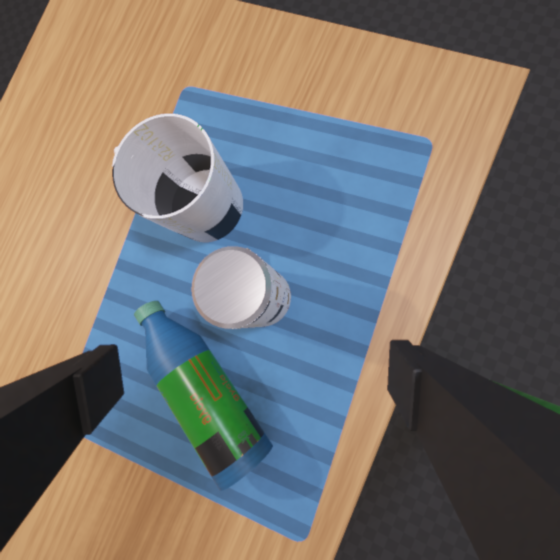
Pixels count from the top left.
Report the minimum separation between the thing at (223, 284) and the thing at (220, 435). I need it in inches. 1.7
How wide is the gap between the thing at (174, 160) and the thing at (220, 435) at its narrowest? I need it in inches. 3.1
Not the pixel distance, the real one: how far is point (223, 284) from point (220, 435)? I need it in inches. 5.8
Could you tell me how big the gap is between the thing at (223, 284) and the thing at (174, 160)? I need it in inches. 2.0
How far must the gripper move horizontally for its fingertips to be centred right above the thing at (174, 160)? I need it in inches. 7.8
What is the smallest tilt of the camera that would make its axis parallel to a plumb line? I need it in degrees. 12
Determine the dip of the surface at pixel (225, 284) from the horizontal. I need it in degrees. 0
